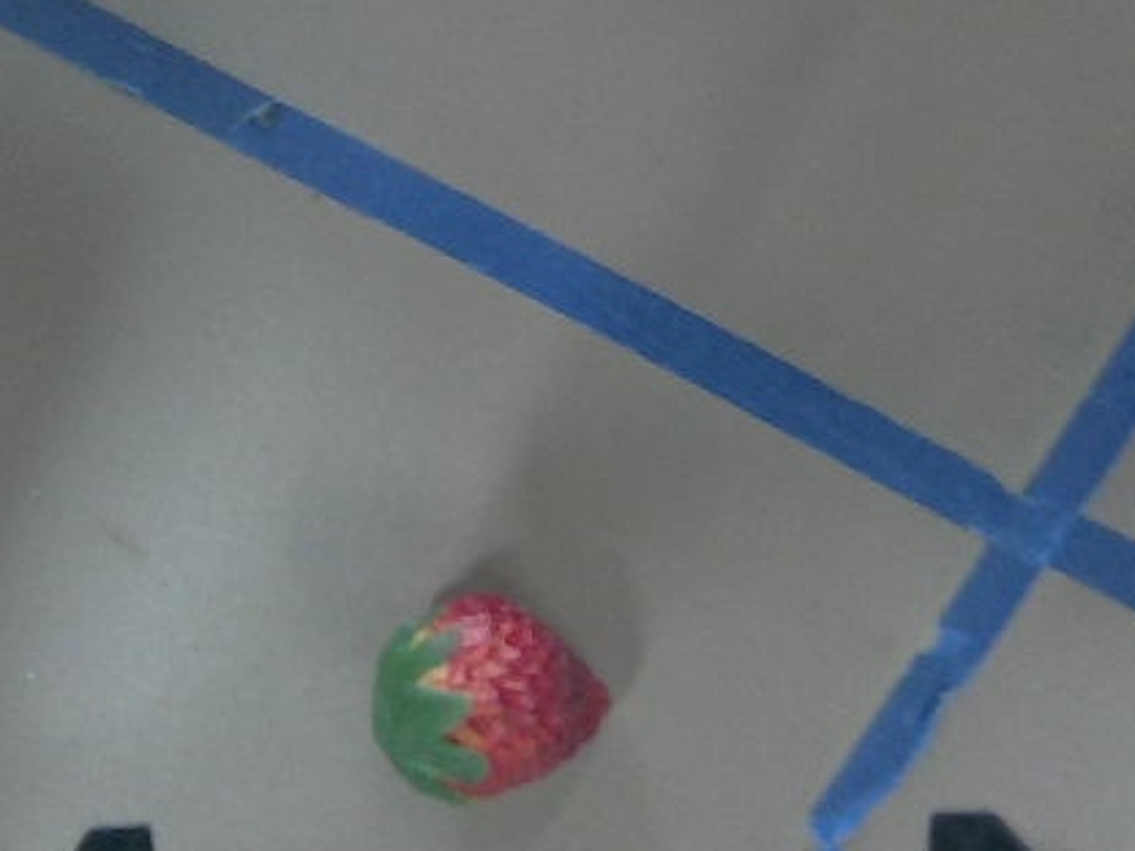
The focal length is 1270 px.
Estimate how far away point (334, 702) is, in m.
0.21
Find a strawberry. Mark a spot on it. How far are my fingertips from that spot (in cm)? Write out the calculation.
Where the fingertips would meet: pixel (534, 850), depth ~ 16.0 cm
Strawberry: pixel (484, 702), depth ~ 18.3 cm
Ahead = object depth - fingertip depth = 18.3 - 16.0 = 2.3 cm
Right of the fingertips ~ -0.6 cm
Down from the fingertips ~ -1.3 cm
Total distance = sqrt(ahead**2 + right**2 + down**2) = sqrt(2.3**2 + (-0.6)**2 + (-1.3)**2) = 2.7 cm
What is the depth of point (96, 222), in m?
0.20
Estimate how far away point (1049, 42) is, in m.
0.19
